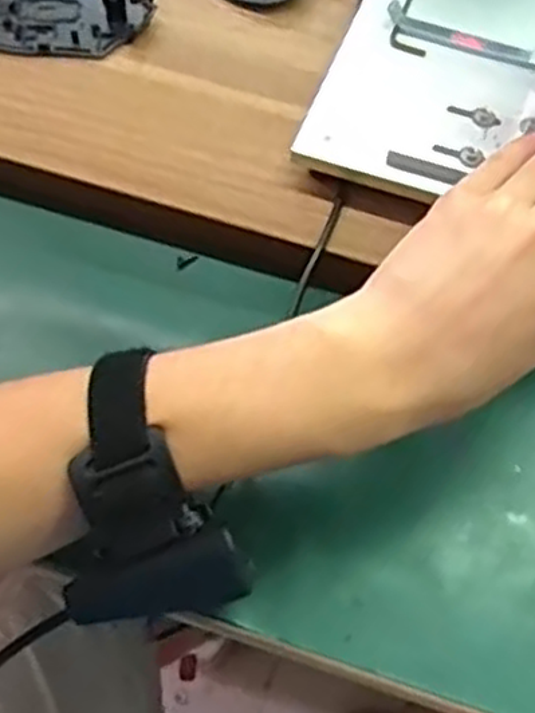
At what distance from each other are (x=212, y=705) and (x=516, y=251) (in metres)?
0.887

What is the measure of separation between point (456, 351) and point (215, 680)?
0.856m

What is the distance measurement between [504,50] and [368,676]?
1.106 ft

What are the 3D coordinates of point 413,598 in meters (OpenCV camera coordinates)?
(0.066, 0.107, 0.394)

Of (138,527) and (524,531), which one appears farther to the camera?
(524,531)

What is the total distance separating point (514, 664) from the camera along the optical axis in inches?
15.04

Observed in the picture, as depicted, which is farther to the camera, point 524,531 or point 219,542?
point 524,531

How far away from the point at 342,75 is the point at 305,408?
0.759 ft

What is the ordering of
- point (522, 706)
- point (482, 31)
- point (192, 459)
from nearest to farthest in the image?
point (192, 459) → point (522, 706) → point (482, 31)

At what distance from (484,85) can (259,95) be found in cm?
13.0

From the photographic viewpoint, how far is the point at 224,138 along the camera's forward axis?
48.6 cm

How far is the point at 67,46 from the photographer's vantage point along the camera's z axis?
513 mm

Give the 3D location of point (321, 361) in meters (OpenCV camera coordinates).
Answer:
(0.021, 0.001, 0.327)

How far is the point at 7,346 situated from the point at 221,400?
18.1cm

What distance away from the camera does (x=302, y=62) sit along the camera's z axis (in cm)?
51.2

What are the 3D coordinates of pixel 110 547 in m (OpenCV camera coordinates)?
(-0.060, 0.073, 0.354)

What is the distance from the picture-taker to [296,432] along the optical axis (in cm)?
32.6

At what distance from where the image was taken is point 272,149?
482 mm

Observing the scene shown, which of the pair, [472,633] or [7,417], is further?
[472,633]

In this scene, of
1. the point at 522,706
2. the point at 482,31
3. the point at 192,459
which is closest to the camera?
the point at 192,459

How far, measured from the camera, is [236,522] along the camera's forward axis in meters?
0.400

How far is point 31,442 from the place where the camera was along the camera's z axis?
0.323 meters

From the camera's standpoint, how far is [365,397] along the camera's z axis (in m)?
0.325
